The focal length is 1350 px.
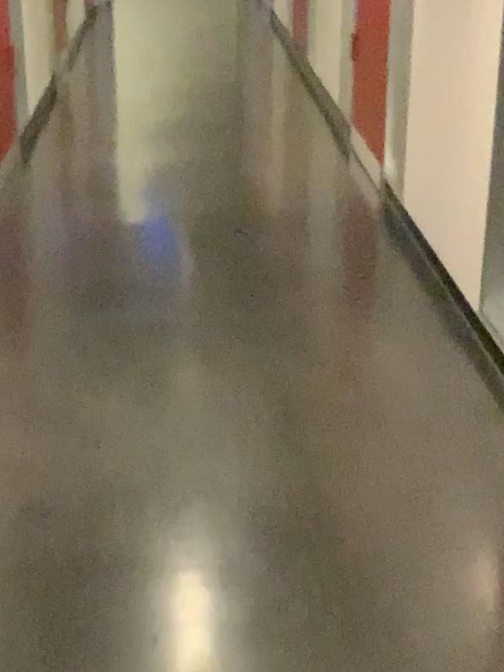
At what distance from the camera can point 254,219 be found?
16.3 ft

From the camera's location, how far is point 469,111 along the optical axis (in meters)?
3.81

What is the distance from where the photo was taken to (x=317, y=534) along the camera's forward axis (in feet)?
8.64

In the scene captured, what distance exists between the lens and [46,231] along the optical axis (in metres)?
4.79

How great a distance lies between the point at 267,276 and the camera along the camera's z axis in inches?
169

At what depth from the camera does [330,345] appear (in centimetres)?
367

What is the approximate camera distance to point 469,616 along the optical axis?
2349 millimetres

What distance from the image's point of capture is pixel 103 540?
2.59 meters

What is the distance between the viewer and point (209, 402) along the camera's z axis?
10.8ft
